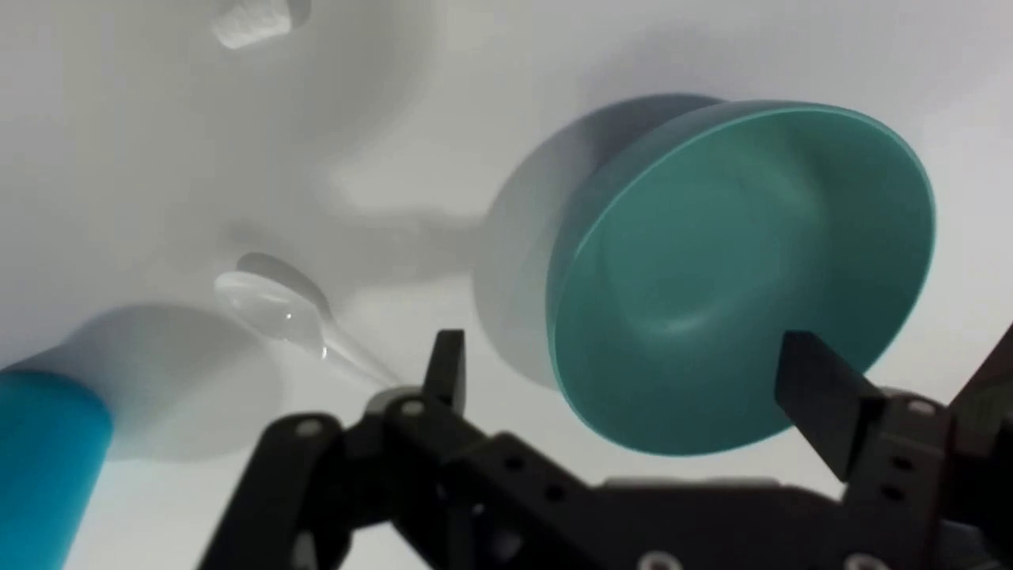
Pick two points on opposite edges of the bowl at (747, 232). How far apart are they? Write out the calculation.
Physical size ≈ 16.8 cm
Edges: (561, 390), (907, 145)
Size in the image = √((907 - 561)² + (390 - 145)²) = 424 px
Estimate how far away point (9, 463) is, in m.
0.218
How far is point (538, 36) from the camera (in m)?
0.232
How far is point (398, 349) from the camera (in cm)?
30.0
